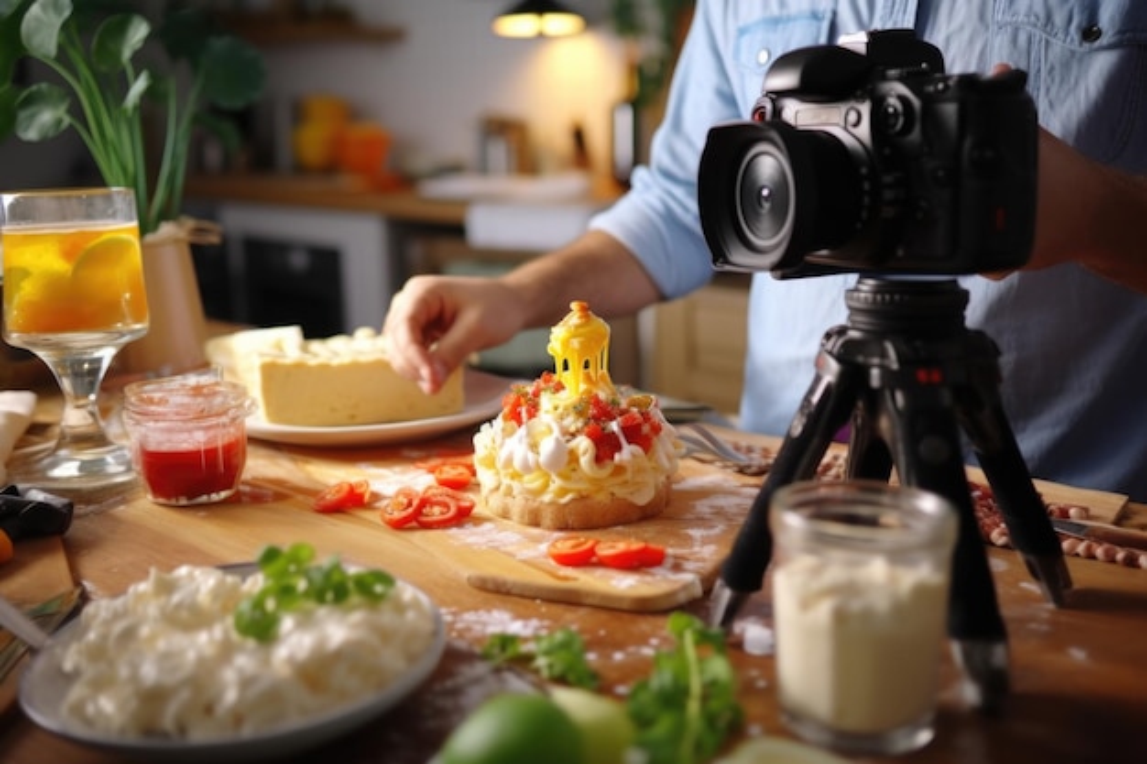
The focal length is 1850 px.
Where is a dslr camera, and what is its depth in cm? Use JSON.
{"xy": [874, 165], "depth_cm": 90.9}
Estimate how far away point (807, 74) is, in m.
0.923
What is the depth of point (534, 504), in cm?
114.2
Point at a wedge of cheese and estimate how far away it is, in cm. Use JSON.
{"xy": [327, 380], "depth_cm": 136.8}
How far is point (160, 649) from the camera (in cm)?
86.6
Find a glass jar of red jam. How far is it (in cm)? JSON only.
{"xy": [187, 436], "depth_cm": 119.2}
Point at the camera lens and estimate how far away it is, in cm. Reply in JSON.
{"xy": [777, 195], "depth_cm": 92.2}
